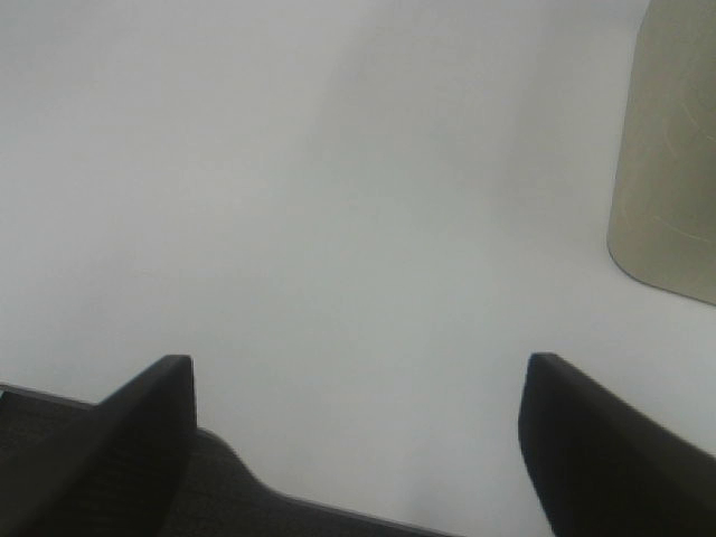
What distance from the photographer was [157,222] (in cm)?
40.7

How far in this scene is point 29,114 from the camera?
462 mm

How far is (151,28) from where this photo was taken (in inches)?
20.76

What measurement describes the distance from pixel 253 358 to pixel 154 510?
0.840ft

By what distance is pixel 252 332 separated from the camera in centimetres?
36.2

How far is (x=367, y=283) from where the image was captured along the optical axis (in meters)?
0.383

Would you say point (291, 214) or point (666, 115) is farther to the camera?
point (291, 214)

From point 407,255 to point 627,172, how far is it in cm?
16.8

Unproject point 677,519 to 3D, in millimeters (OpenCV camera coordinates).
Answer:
(38, 33, 68)

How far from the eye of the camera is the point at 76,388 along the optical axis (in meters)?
0.340

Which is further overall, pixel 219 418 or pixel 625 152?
pixel 625 152

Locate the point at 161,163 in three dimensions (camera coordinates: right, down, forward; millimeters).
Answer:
(-153, -67, 437)

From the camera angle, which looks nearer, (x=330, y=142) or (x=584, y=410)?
(x=584, y=410)

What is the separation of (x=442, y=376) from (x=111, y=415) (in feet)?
0.919

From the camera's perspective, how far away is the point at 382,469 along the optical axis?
0.318m

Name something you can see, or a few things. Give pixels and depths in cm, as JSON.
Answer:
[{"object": "bare white table", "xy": [337, 201], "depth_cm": 42.1}]

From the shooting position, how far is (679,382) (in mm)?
351

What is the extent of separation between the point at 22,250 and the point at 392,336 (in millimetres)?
262
